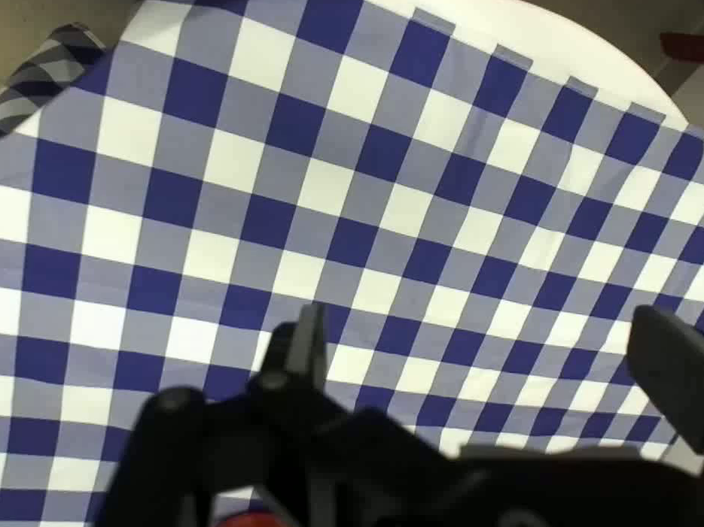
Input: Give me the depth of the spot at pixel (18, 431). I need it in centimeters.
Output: 52.2 cm or so.
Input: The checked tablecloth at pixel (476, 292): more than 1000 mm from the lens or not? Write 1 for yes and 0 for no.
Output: 0
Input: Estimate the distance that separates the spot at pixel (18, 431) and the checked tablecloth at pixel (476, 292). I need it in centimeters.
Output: The distance is about 45.9 cm.
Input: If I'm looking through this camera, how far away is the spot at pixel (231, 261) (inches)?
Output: Depth: 19.6 in.
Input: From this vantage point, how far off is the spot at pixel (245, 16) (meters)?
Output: About 0.419 m from the camera.
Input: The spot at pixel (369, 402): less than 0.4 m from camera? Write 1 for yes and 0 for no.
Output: 0
